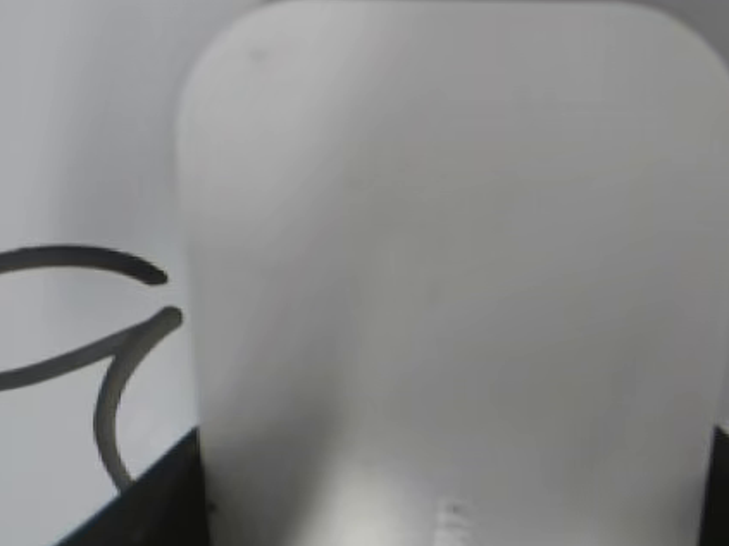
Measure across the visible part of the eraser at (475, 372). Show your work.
Real span ≈ 6.0 cm
Endpoints: (197, 372), (719, 372)
Apparent span = 719 - 197 = 522 px
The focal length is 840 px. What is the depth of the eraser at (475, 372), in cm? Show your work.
Depth = focal length · real span / apparent span = 840 · 6.0 / 522 = 9.7 cm
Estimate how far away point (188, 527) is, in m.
0.096
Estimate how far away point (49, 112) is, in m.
0.135
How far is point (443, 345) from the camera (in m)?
0.095
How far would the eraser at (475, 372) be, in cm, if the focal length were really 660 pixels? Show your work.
Depth = focal length · real span / apparent span = 660 · 6.0 / 522 = 7.6 cm
